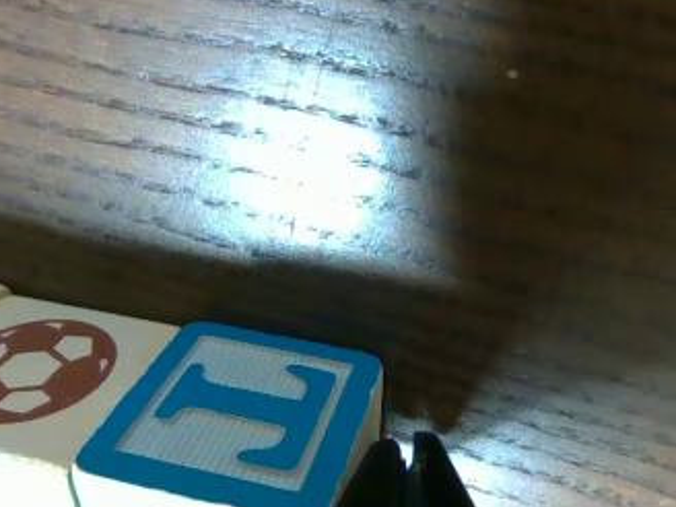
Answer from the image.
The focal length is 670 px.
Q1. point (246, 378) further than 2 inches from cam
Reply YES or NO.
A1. YES

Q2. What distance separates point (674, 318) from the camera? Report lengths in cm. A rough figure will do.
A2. 8 centimeters

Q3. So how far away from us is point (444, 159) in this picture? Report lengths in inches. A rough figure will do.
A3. 3 inches

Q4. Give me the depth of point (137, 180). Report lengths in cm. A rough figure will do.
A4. 9 centimeters

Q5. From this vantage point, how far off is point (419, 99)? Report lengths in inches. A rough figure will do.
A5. 3 inches

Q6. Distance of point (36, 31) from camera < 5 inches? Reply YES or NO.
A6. YES

